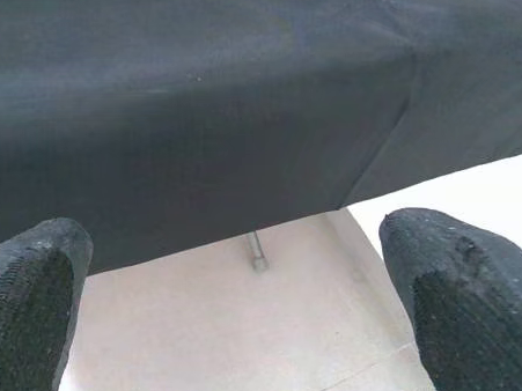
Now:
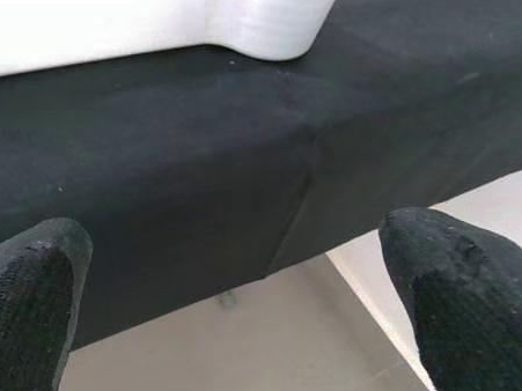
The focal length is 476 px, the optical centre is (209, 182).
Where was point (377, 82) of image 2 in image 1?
[475, 17]
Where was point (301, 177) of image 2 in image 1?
[397, 101]
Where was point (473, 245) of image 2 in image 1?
on the gripper
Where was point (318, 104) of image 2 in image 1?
[419, 31]
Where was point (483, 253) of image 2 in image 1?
on the gripper
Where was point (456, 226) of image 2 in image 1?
on the gripper
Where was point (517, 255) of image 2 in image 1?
on the gripper
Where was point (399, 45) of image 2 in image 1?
out of view
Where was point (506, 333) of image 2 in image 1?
on the gripper
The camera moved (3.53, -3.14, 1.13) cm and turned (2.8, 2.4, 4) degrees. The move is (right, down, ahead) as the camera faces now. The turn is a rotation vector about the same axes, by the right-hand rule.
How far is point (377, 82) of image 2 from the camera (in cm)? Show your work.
Same point in image 1: (475, 17)
Lens distortion: small
Without the rotation = (475, 17) rotated by (-2.8, -2.4, -4) degrees = (435, 29)
Shift in x = 435 - 377 = 58 px
Pixels from centre = 435 - 209 = 226 px
Depth = (focal length * move right - pixels from centre * move ahead) / shift = (476 * 3.53 - 226 * 1.13) / 58 = (1680.28 - 255.38) / 58 = 1424.9 / 58 = 24.6 cm
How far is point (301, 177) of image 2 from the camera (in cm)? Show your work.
Same point in image 1: (397, 101)
Lens distortion: small
Without the rotation = (397, 101) rotated by (-2.8, -2.4, -4) degrees = (368, 114)
Shift in x = 368 - 301 = 67 px
Pixels from centre = 368 - 209 = 159 px
Depth = (focal length * move right - pixels from centre * move ahead) / shift = (476 * 3.53 - 159 * 1.13) / 67 = (1680.28 - 179.67) / 67 = 1500.61 / 67 = 22.4 cm
